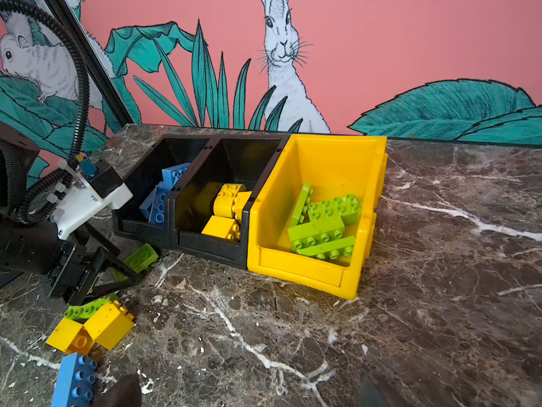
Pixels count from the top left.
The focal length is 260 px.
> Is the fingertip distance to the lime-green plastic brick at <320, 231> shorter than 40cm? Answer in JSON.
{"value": true}
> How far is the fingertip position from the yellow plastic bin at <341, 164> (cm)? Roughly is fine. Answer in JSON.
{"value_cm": 32}
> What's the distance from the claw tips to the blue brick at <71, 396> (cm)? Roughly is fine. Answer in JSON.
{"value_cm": 27}
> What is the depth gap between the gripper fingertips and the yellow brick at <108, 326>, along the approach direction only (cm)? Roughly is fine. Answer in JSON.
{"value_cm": 17}
